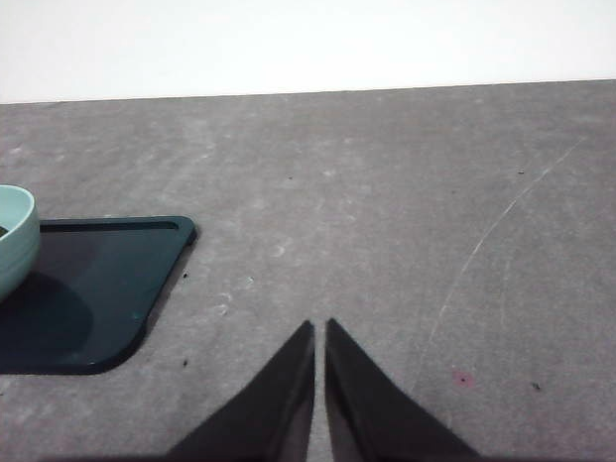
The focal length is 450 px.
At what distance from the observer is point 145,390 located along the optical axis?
0.252 meters

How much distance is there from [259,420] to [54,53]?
0.801 meters

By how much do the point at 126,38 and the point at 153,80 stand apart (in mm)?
68

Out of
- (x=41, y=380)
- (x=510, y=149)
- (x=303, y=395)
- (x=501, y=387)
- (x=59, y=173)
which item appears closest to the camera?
(x=303, y=395)

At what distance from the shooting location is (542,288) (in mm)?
292

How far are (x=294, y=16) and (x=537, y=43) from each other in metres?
0.342

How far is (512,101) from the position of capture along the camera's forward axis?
0.586 m

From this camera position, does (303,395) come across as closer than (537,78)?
Yes

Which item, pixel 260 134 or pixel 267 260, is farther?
pixel 260 134

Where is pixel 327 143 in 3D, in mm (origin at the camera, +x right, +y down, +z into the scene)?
(23, -103, 521)

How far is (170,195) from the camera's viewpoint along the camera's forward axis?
44.2 centimetres

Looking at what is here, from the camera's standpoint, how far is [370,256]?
13.23 inches

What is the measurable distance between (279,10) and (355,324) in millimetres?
518

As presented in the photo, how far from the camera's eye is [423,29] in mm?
625

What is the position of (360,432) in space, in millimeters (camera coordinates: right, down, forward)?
(8, 33, 72)

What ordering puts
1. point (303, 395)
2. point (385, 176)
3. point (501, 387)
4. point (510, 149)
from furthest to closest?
point (510, 149) → point (385, 176) → point (501, 387) → point (303, 395)

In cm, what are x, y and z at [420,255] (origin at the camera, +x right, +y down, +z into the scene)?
(8.4, 1.8, 33.2)

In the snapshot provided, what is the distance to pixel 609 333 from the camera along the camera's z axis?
0.842ft

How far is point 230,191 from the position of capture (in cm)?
44.0

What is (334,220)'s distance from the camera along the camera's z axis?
0.382m

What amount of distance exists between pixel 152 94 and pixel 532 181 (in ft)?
1.903

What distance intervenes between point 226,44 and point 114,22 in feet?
0.553

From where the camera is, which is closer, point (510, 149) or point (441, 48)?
point (510, 149)
